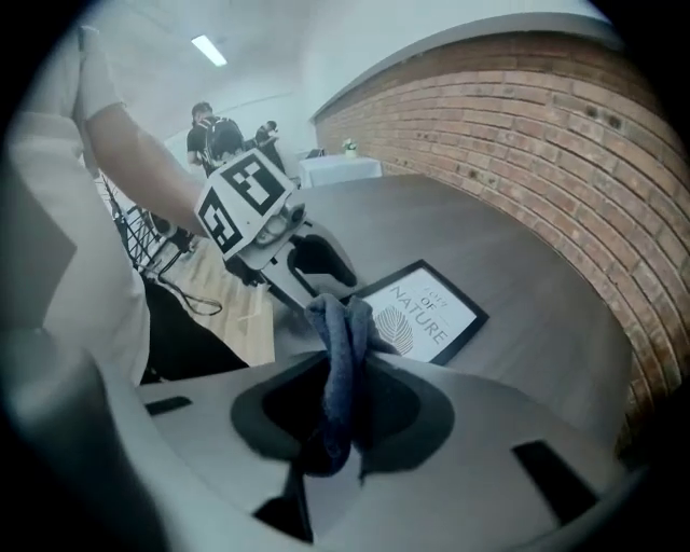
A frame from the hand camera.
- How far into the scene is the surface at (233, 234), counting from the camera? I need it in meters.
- Approx. 0.123 m
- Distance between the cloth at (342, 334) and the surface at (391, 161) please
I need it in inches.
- Approx. 52.3 in
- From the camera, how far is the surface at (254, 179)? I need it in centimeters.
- Approx. 12.9 cm
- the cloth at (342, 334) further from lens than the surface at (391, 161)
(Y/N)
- N
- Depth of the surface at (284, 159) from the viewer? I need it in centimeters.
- Approx. 320.6 cm
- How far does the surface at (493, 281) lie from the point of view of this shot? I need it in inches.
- Approx. 9.8 in
